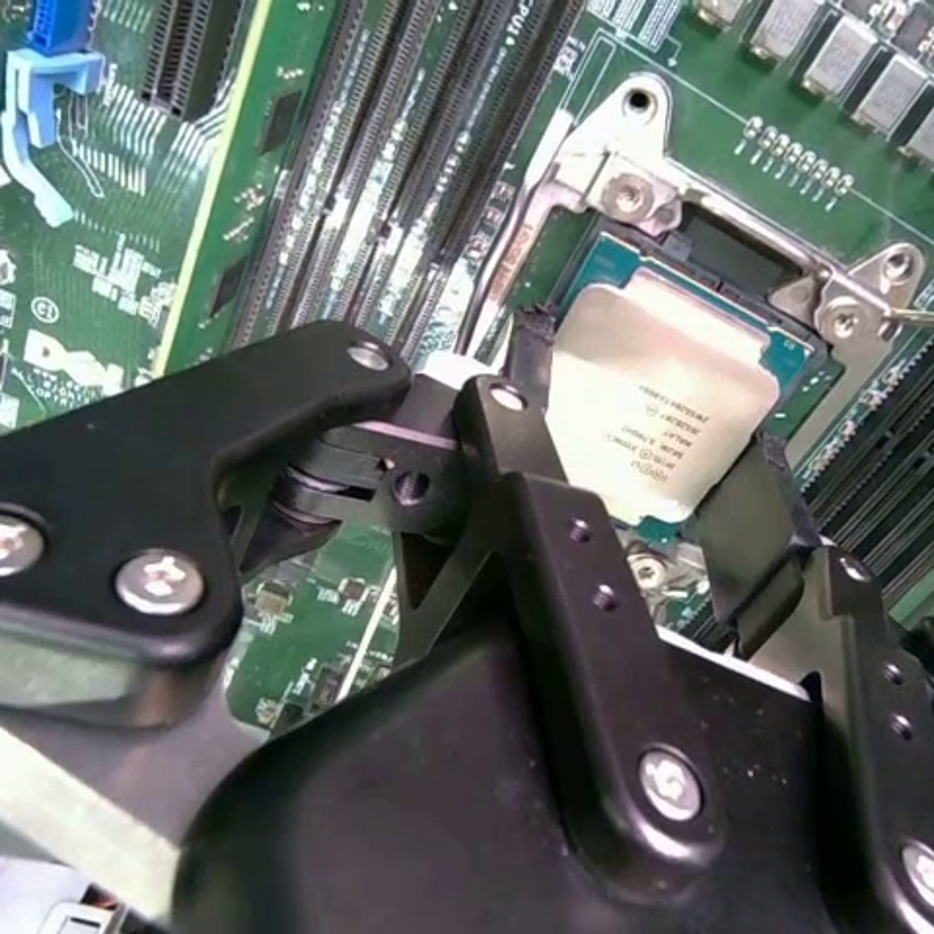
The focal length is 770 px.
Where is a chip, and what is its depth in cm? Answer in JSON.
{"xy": [666, 390], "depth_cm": 14.8}
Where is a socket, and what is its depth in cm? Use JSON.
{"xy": [724, 242], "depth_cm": 13.9}
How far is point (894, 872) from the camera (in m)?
0.068
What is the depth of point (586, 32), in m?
0.122
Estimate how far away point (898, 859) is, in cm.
7.0
